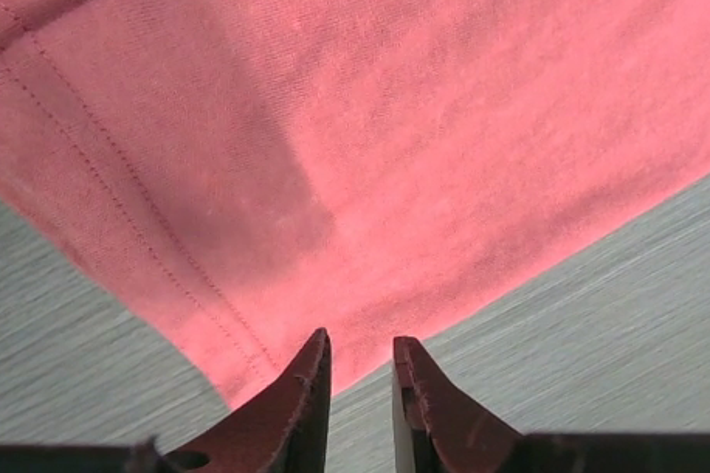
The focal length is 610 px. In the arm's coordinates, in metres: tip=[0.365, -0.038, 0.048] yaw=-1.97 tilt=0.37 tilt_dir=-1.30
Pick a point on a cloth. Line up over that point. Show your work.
Cloth: at (286, 117)
Going straight down, the gripper lands at: (331, 265)
Gap right in the image ≈ -0.009 m
Gap up in the image ≈ 0.047 m
Image right, in the arm's axes = (cos(yaw), sin(yaw)) = (cos(-1.97), sin(-1.97)) = (-0.389, -0.921)
Image up, in the arm's axes = (-sin(yaw), cos(yaw)) = (0.921, -0.389)
Move = gap right × image right + gap up × image up = -0.009 × (-0.389, -0.921) + 0.047 × (0.921, -0.389) = (0.047, -0.010) m
Goal = tip + move = (0.365, -0.038) + (0.047, -0.010) = (0.412, -0.048) m
Distance to move = √(0.047² + (-0.010)²) = 0.048 m
Already lined up (within 0.02 m)? 0.048 ≥ 0.02, so no
